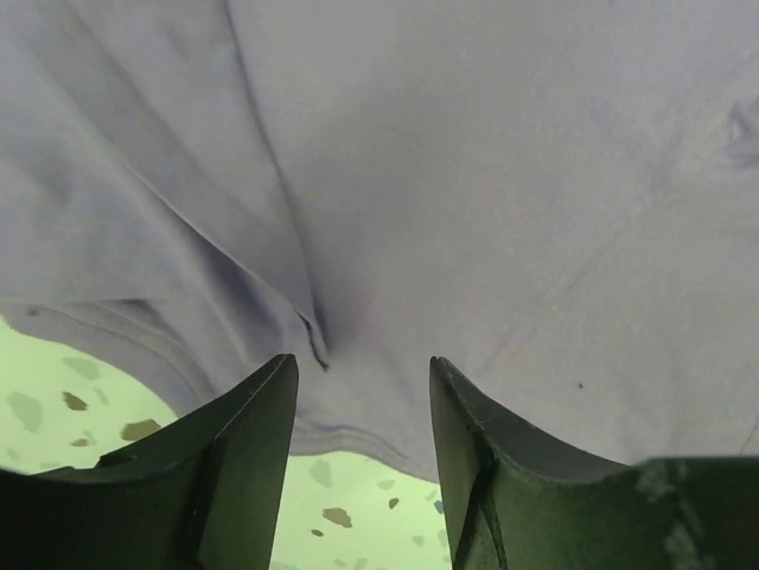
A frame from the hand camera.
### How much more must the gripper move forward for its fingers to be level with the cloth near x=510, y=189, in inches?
Looks like 3.1in.

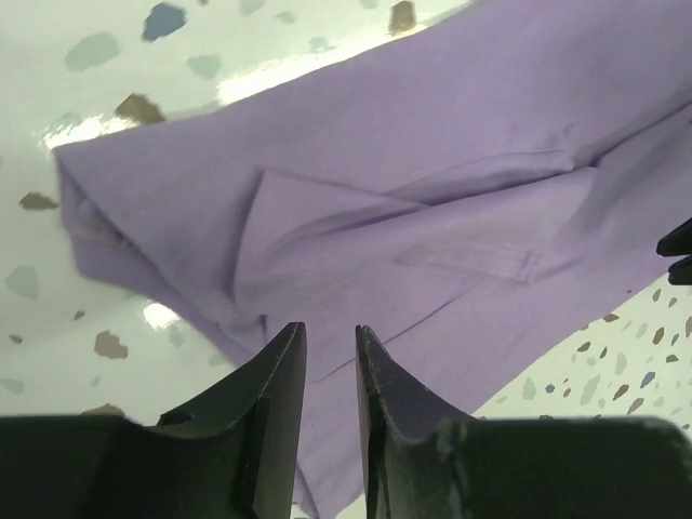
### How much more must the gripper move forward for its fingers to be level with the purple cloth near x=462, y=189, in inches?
Looks like 4.5in.

